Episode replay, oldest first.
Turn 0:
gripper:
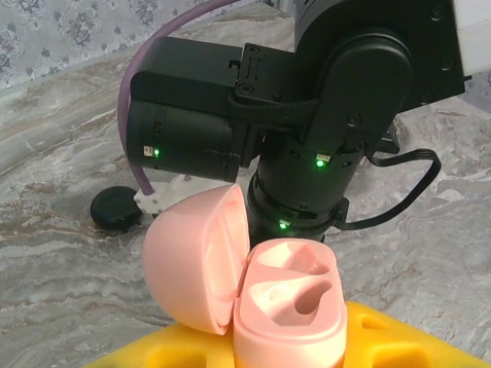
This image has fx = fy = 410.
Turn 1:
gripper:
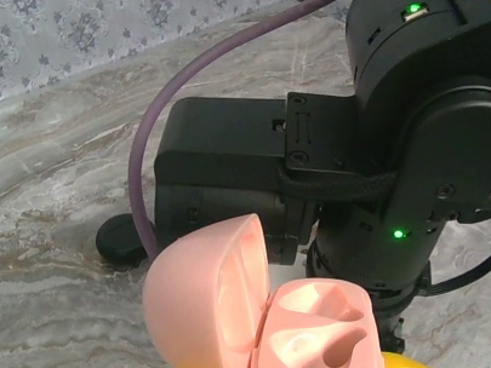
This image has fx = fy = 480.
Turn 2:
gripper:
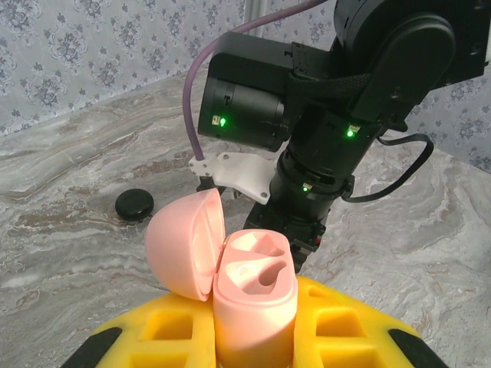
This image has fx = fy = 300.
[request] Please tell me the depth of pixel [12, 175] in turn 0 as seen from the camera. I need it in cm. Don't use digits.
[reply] forty-four centimetres
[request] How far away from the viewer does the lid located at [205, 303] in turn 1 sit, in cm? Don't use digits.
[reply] seven centimetres
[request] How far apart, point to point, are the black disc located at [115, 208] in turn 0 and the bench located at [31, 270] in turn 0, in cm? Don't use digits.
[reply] nine centimetres
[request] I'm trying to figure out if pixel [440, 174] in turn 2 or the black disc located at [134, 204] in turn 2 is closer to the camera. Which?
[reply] the black disc located at [134, 204] in turn 2
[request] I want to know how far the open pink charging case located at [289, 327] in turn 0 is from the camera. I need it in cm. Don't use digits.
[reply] six centimetres
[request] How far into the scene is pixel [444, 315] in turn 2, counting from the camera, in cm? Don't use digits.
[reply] thirty-six centimetres
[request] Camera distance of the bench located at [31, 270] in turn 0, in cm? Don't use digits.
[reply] thirty-seven centimetres
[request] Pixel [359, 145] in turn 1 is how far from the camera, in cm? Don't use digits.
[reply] eighteen centimetres
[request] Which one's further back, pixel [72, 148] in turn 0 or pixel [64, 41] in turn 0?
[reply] pixel [64, 41] in turn 0
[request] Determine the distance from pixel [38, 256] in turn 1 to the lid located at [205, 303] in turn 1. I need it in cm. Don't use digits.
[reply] thirty-nine centimetres
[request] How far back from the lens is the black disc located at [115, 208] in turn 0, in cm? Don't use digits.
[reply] forty centimetres
